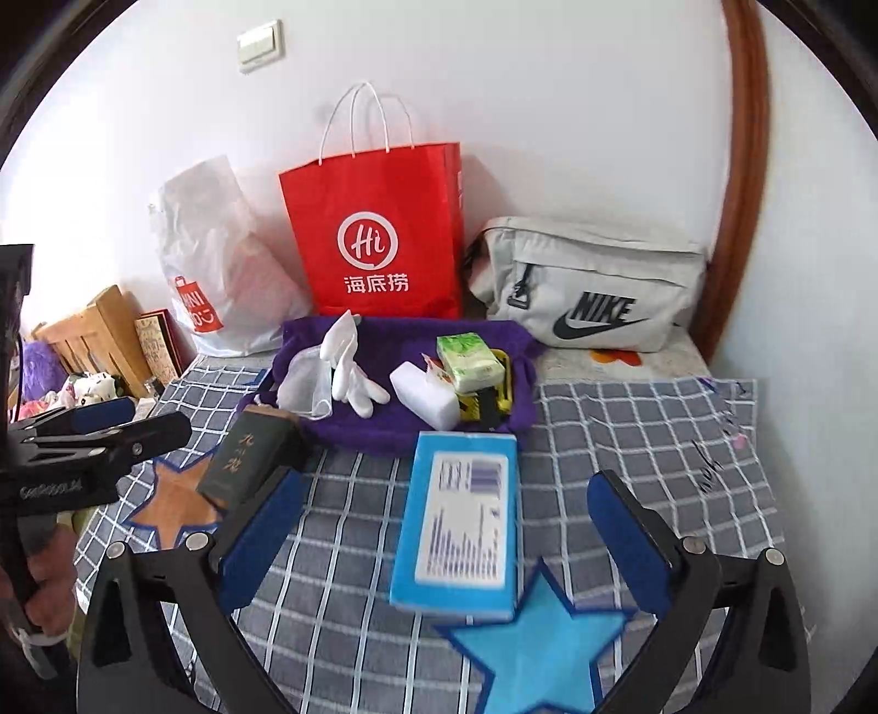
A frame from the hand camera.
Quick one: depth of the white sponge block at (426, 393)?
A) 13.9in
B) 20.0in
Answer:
A)
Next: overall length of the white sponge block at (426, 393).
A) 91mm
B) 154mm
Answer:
A)
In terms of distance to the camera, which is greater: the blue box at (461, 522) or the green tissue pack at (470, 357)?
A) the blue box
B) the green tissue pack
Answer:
B)
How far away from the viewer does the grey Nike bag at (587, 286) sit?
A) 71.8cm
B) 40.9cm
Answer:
B)
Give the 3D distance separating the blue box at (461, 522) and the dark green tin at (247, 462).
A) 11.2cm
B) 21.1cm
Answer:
B)
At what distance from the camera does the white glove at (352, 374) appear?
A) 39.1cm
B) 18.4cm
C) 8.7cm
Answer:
A)
